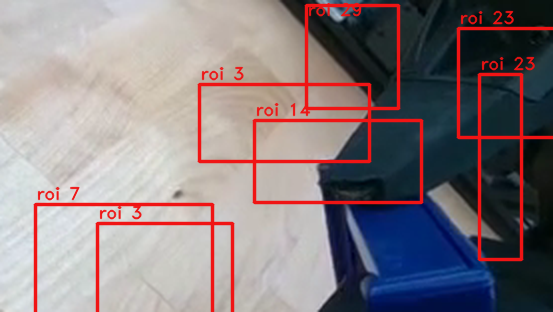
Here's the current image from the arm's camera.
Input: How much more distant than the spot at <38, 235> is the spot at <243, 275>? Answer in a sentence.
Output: Compared with the spot at <38, 235>, the spot at <243, 275> is farther from the lens by 4.8 centimeters.
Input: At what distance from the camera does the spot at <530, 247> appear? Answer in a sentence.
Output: The image puts the spot at <530, 247> at a depth of 15.8 centimeters.
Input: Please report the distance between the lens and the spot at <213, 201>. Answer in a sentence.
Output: The distance from the camera to the spot at <213, 201> comes out to 30.7 centimeters.
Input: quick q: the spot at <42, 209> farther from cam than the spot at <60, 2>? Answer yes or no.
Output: no
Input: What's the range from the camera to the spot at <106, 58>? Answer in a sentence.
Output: Looking through the camera, the spot at <106, 58> is about 31.5 centimeters away.
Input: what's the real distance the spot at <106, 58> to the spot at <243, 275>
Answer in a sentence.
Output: A straight line from the spot at <106, 58> to the spot at <243, 275> would be 12.0 centimeters long.
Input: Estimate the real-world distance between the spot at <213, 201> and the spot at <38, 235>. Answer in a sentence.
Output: Measured in 3D, the distance from the spot at <213, 201> to the spot at <38, 235> is 8.4 centimeters.
